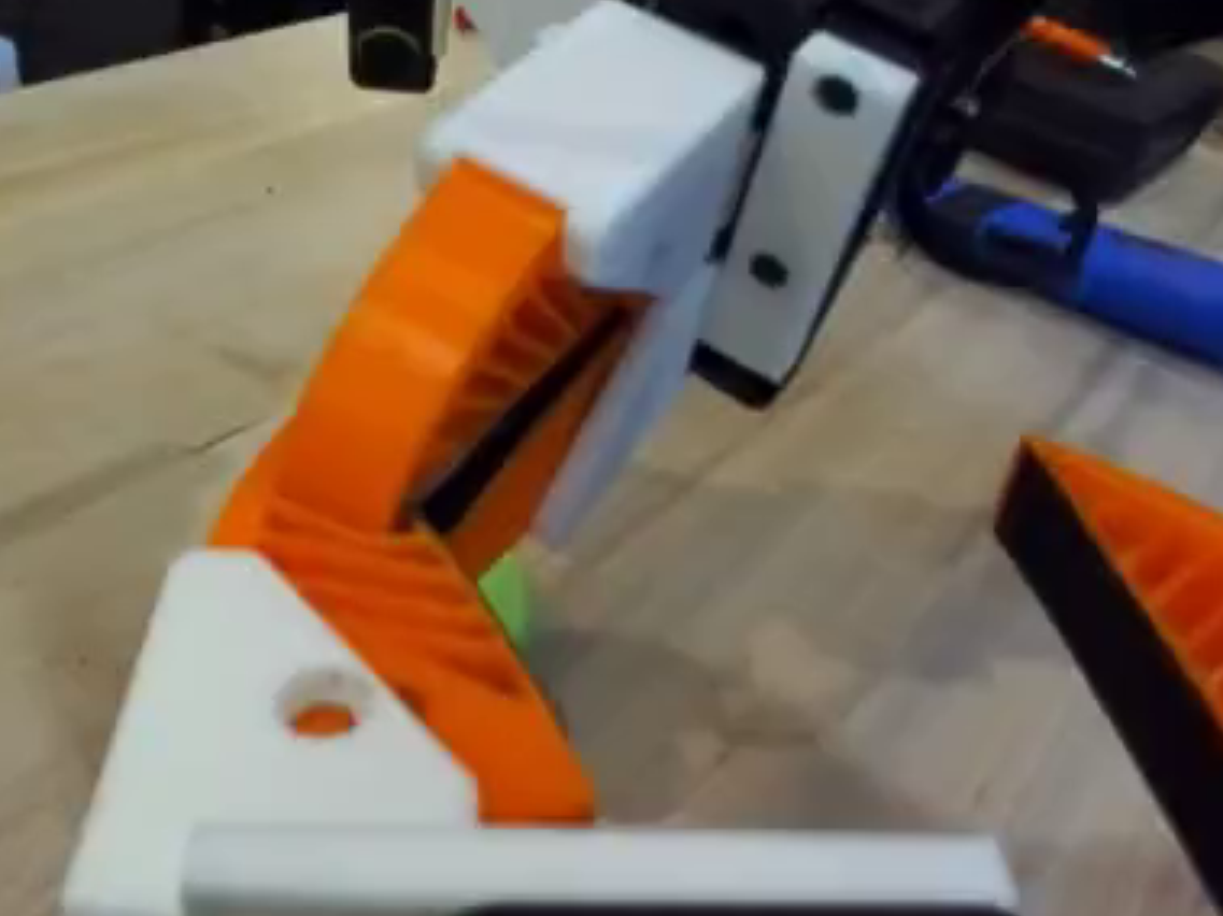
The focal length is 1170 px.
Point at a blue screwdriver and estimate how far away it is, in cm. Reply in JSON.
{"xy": [1140, 285], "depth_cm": 57.7}
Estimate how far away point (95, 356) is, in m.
0.473
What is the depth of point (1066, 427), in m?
0.523
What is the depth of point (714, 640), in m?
0.393
